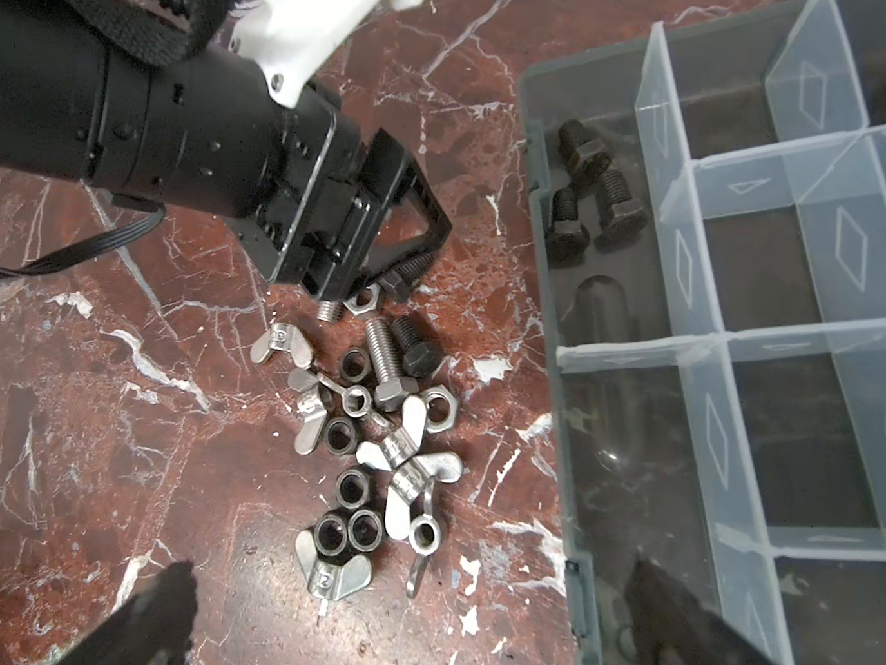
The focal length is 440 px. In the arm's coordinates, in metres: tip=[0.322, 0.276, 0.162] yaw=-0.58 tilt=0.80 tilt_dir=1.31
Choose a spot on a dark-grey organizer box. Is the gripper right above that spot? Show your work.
Dark-grey organizer box: pixel (540, 213)
Spot straight below the gripper: (488, 516)
Gap right in the picture: about 0.040 m
Gap up in the picture: about 0.135 m
Picture right, in the arm's axes = (cos(yaw), sin(yaw)) = (cos(-0.58), sin(-0.58)) = (0.836, -0.548)
Picture up, in the arm's axes = (-sin(yaw), cos(yaw)) = (0.548, 0.836)
Move = gap right * picture right + gap up * picture up = 0.040 * (0.836, -0.548) + 0.135 * (0.548, 0.836) = (0.107, 0.091) m
Goal = tip + move = (0.322, 0.276) + (0.107, 0.091) = (0.429, 0.367) m
Length of the move = sqrt(0.107^2 + 0.091^2) = 0.140 m
Lined up (within 0.02 m)? 0.140 >= 0.02, so no
